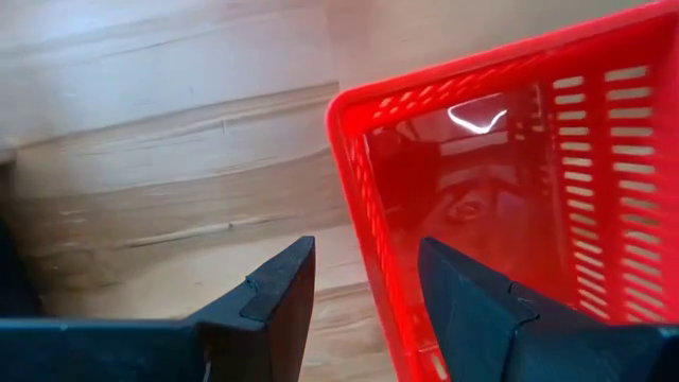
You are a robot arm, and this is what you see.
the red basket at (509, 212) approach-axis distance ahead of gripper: 6.0 cm.
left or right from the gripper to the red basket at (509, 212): Right.
